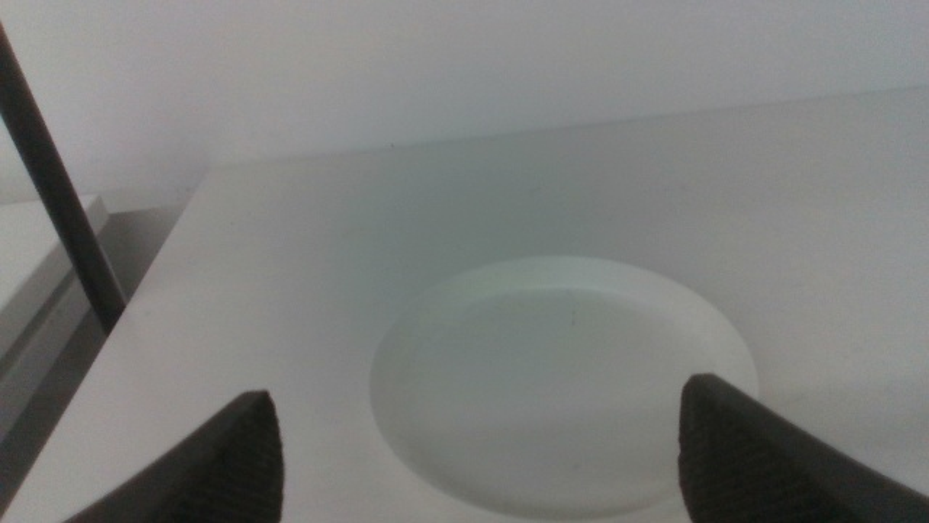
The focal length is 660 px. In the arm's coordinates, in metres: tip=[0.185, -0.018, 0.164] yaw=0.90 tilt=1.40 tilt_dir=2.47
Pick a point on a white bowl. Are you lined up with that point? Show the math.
White bowl: at (476, 395)
Spot straight below the gripper: below the image
Offset right in the image ≈ -0.003 m
Offset up in the image ≈ 0.168 m
Image right, in the arm's axes = (cos(yaw), sin(yaw)) = (cos(0.90), sin(0.90)) = (0.622, 0.783)
Image up, in the arm's axes = (-sin(yaw), cos(yaw)) = (-0.783, 0.622)
Move = offset right · image right + offset up · image up = -0.003 · (0.622, 0.783) + 0.168 · (-0.783, 0.622) = (-0.133, 0.102) m
New position = tip + move = (0.185, -0.018) + (-0.133, 0.102) = (0.052, 0.084) m
Length of the move = √((-0.133)² + 0.102²) = 0.168 m
Lined up (within 0.02 m)? 0.168 ≥ 0.02, so no
